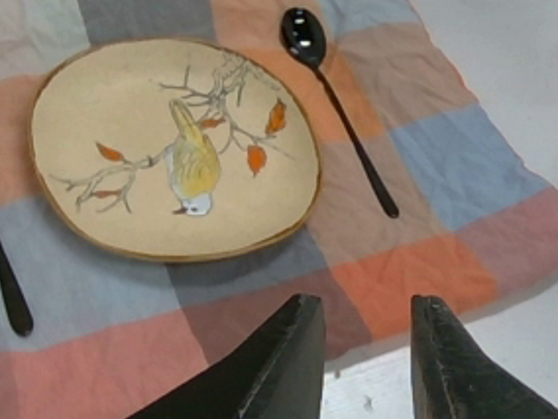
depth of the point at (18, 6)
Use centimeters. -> Roughly 58.0 centimeters
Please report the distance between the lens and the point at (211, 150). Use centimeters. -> Roughly 56.1 centimeters
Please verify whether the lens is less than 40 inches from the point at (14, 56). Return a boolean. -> True
